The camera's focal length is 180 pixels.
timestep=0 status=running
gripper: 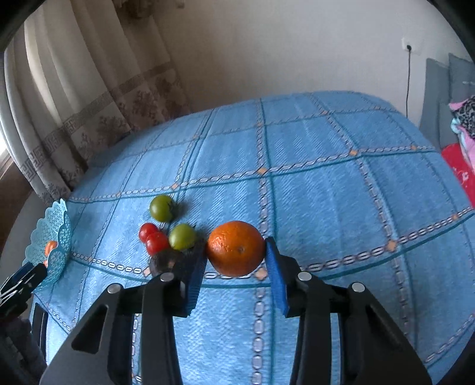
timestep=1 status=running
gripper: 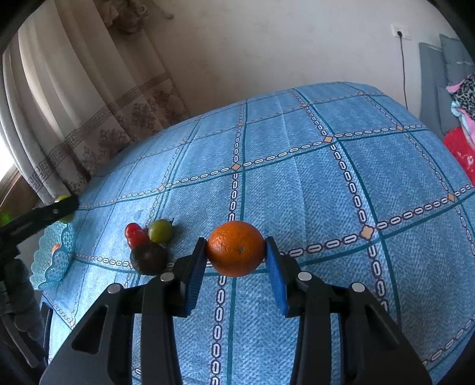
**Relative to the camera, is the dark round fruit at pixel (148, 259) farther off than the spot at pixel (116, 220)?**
nope

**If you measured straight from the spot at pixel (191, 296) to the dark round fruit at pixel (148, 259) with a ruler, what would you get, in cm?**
~11.4 cm

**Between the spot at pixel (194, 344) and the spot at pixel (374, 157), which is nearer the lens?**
the spot at pixel (194, 344)

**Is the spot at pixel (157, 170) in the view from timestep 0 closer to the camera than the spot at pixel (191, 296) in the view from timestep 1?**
nope

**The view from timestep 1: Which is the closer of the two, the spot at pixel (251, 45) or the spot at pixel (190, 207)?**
the spot at pixel (190, 207)

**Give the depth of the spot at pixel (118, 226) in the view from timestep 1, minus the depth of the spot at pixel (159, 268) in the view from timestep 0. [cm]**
9.8 cm

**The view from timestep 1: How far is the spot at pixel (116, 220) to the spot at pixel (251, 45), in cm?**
~100.7 cm

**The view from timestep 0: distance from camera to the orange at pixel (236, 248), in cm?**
~10.6 cm

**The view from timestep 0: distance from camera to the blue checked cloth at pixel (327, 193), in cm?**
~18.0 cm

